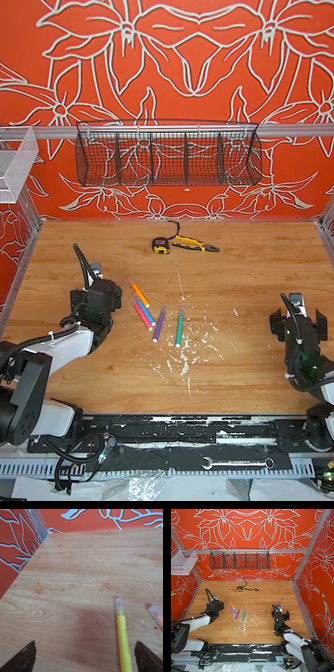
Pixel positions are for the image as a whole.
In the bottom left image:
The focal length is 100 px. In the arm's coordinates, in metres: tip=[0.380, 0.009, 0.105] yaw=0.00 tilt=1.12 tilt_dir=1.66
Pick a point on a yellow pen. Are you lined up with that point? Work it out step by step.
Yellow pen: pixel (123, 643)
Where the gripper would land, going straight down: (92, 657)
Error right in the image ~ 0.052 m
Error up in the image ~ 0.016 m
Image right, in the arm's axes = (cos(yaw), sin(yaw)) = (cos(0.00), sin(0.00)) = (1.000, 0.000)
Image up, in the arm's axes = (-sin(yaw), cos(yaw)) = (0.000, 1.000)
Move = error right * image right + error up * image up = 0.052 * (1.000, 0.000) + 0.016 * (0.000, 1.000) = (0.052, 0.016) m
Goal = tip + move = (0.380, 0.009) + (0.052, 0.016) = (0.432, 0.025) m
Distance to move = sqrt(0.052**2 + 0.016**2) = 0.054 m
Lined up (within 0.02 m)? 0.054 >= 0.02, so no
